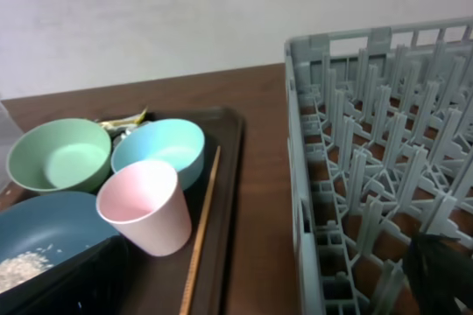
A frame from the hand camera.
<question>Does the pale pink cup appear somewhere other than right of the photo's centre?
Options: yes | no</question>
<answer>yes</answer>
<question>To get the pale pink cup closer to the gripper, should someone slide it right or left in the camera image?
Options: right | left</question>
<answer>right</answer>
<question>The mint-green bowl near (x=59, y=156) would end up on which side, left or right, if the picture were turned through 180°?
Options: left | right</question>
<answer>right</answer>
